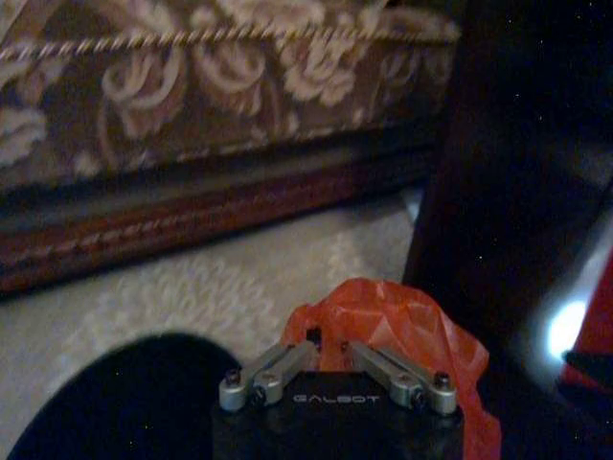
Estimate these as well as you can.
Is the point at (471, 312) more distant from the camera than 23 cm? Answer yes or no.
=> yes
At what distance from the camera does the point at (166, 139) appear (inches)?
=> It's about 22.9 in away.
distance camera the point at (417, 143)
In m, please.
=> Approximately 1.039 m.
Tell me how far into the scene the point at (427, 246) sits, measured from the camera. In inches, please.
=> Estimated at 24.5 in.
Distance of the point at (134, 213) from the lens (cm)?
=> It's roughly 69.0 cm from the lens.
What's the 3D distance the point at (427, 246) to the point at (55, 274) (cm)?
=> Close to 77.1 cm.
